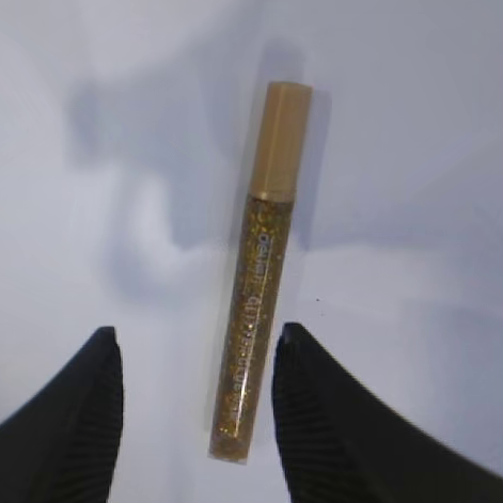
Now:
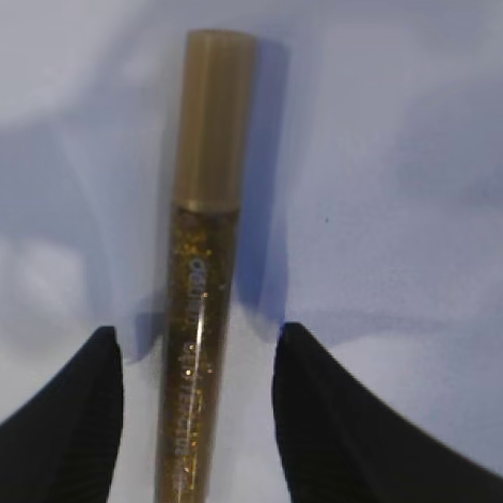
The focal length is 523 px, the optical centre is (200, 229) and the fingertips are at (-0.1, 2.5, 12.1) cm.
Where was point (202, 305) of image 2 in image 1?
[264, 269]
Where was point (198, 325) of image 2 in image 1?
[260, 283]
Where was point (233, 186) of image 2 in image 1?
[290, 185]
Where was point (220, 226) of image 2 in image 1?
[281, 212]
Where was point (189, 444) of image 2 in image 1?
[246, 381]
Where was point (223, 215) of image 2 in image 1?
[283, 204]
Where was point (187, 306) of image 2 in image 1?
[254, 269]
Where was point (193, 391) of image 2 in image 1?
[252, 336]
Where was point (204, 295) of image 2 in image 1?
[267, 261]
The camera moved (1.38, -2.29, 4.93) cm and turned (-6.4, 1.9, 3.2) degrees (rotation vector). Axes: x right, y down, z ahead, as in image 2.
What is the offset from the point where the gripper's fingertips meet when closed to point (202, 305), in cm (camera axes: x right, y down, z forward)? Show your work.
In image 1: (264, 269)
Lens distortion: small
With the camera's turn undone = (264, 269) rotated by (6.4, -1.9, -3.2) degrees = (247, 207)
Shift in y = 207 − 305 = -98 px
Pixels from centre = 207 − 229 = -22 px
Depth = (focal length × move down − pixels from centre × move ahead) / shift = (523 × (-2.29) − (-22) × 4.93) / (-98) = (-1197.67 − (-108.46)) / (-98) = -1089.21 / (-98) = 11.1 cm
Right of the camera = (x − centre x) × depth / focal length = (202 − 200) × 11.1 / 523 = 0.0 cm
Down from the camera = (y − centre y) × depth / focal length = (305 − 229) × 11.1 / 523 = 1.6 cm
Offset = (right, down, depth) − fingertips = (0.0, 1.6, 11.1) − (-0.1, 2.5, 12.1) = (0.1, -0.9, -1.0) cm
Between the fingers? maybe
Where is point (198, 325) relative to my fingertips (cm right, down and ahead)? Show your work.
In image 1: (260, 283)
Lens distortion: small
With the camera's turn undone = (260, 283) rotated by (6.4, -1.9, -3.2) degrees = (243, 221)
Shift in y = 221 − 325 = -104 px
Pixels from centre = 221 − 229 = -8 px
Depth = (focal length × move down − pixels from centre × move ahead) / shift = (523 × (-2.29) − (-8) × 4.93) / (-104) = (-1197.67 − (-39.44)) / (-104) = -1158.23 / (-104) = 11.1 cm
Right of the camera = (x − centre x) × depth / focal length = (198 − 200) × 11.1 / 523 = 0.0 cm
Down from the camera = (y − centre y) × depth / focal length = (325 − 229) × 11.1 / 523 = 2.0 cm
Offset = (right, down, depth) − fingertips = (0.0, 2.0, 11.1) − (-0.1, 2.5, 12.1) = (0.1, -0.5, -1.0) cm
Between the fingers? yes
